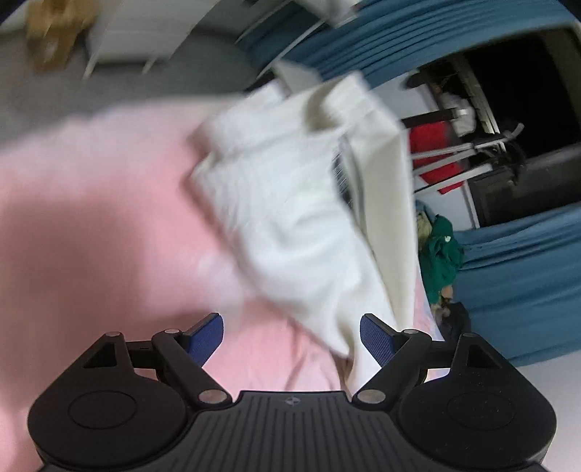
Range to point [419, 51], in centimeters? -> 113.2cm
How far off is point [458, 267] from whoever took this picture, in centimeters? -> 141.8cm
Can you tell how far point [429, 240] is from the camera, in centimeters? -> 128.3cm
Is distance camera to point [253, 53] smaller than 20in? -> no
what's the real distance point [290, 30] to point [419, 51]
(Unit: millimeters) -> 834mm
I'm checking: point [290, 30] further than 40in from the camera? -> yes
